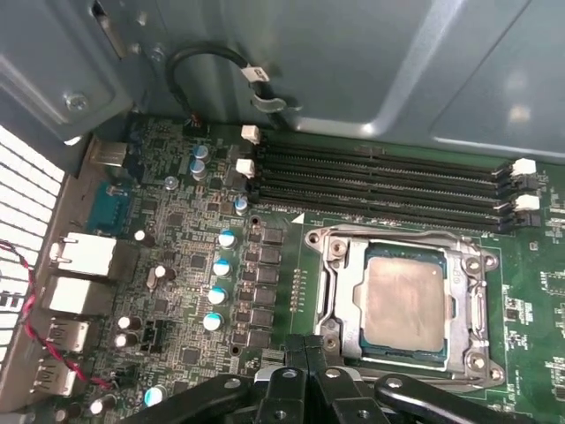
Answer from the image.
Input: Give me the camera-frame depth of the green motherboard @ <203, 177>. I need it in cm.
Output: About 19.6 centimetres.
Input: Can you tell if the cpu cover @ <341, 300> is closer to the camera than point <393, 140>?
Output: Yes.
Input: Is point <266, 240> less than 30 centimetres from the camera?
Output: Yes.
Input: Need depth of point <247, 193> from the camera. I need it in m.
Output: About 0.183 metres.
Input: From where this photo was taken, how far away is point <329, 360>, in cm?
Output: 16.4 centimetres.
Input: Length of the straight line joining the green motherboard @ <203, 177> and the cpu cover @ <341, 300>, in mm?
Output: Estimated: 99 millimetres.
